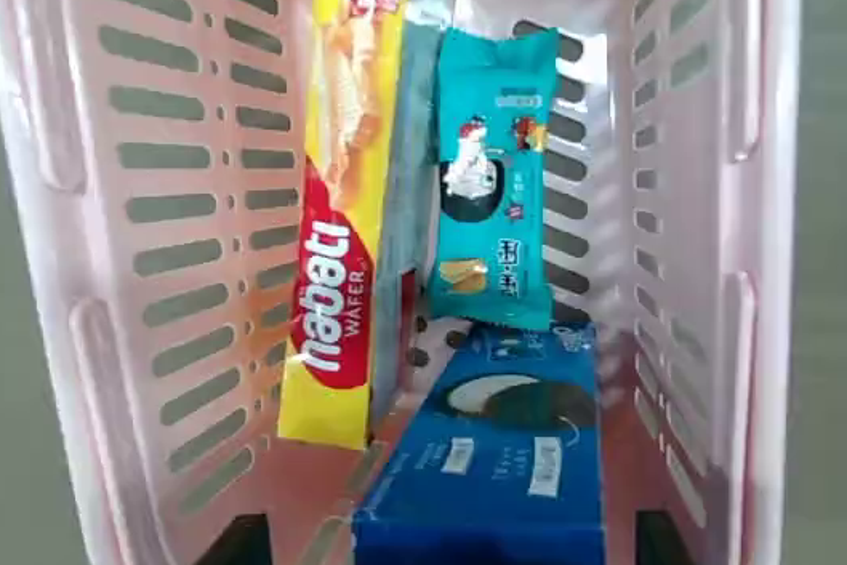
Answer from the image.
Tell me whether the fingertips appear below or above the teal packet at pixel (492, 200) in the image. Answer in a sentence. The fingertips appear below the teal packet at pixel (492, 200) in the image.
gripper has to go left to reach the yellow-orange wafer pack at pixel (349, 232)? Yes.
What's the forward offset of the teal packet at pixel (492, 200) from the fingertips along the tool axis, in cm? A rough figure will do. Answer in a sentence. Measured along the approach axis, the fingertips are short of the teal packet at pixel (492, 200) by 12 cm.
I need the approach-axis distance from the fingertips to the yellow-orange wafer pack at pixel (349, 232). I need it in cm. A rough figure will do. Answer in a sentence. Only counting the approach direction, the yellow-orange wafer pack at pixel (349, 232) is forward of the fingertip plane by 6 cm.
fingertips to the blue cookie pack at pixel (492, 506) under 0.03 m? Yes.
